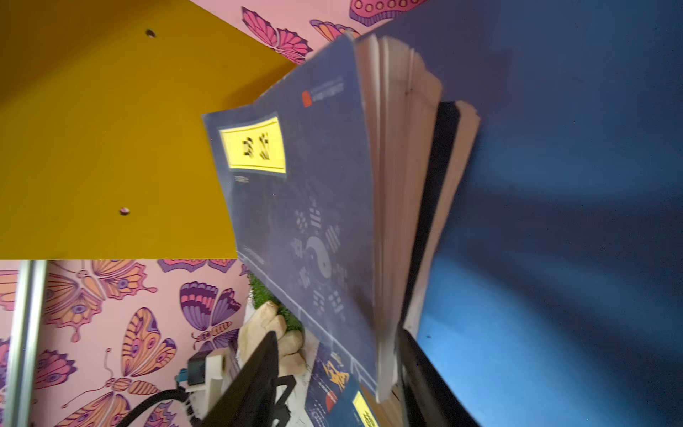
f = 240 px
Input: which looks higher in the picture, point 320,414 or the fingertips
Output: the fingertips
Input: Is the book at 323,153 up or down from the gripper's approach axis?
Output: up
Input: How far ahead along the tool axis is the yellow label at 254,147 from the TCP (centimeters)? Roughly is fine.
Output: 9 centimeters
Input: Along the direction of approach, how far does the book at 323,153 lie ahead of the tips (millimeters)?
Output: 38 millimeters
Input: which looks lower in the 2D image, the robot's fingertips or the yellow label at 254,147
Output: the robot's fingertips
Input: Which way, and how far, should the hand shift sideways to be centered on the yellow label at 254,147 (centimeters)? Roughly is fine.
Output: left: 5 centimeters
